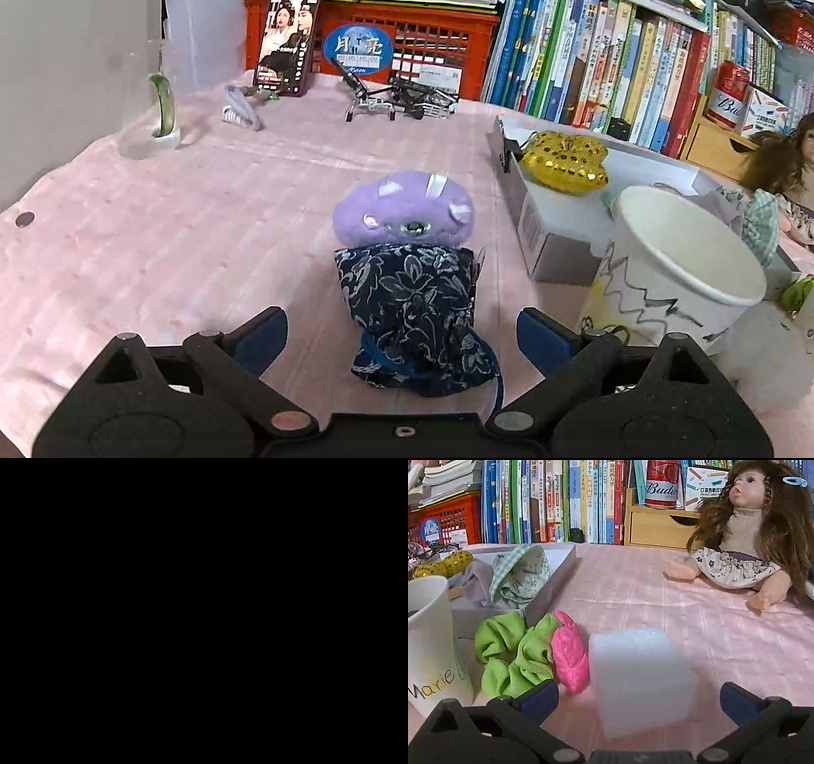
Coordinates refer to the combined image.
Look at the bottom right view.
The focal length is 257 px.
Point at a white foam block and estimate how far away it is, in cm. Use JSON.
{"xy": [640, 680], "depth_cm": 13.7}
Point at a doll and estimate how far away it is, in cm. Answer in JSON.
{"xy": [747, 539], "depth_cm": 34.2}
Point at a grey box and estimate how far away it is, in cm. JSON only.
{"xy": [553, 580], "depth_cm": 28.6}
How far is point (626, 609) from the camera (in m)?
0.296
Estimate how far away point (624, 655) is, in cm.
15.2
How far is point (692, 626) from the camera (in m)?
0.269
